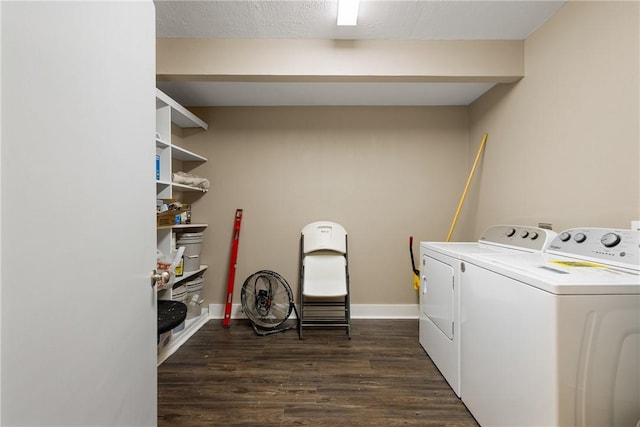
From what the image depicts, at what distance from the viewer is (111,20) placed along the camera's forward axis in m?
0.76

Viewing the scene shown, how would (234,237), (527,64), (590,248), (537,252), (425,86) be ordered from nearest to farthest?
1. (590,248)
2. (537,252)
3. (527,64)
4. (425,86)
5. (234,237)

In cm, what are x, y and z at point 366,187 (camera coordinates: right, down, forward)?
(49, -28, 295)

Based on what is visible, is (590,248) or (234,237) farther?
(234,237)

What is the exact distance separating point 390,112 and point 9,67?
2.87m

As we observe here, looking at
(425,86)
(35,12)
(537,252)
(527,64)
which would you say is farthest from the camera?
(425,86)

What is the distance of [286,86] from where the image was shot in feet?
8.06

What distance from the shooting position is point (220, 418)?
153cm

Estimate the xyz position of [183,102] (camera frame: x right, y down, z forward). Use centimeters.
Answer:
(-138, -112, 282)

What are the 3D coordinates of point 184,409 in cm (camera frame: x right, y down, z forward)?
(-77, 112, 159)

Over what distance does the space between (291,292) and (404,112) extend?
2.18m

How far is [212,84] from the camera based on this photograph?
2395 millimetres

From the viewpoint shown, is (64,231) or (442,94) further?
(442,94)

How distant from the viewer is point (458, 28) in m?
1.90

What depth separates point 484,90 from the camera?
2543mm

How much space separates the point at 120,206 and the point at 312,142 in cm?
231

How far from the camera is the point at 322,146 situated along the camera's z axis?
9.65ft

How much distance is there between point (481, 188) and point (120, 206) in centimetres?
281

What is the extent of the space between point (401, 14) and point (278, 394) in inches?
98.3

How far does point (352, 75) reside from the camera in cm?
203

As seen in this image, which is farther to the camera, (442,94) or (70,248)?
(442,94)

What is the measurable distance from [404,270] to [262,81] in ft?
7.37

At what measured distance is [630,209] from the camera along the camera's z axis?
1.34m
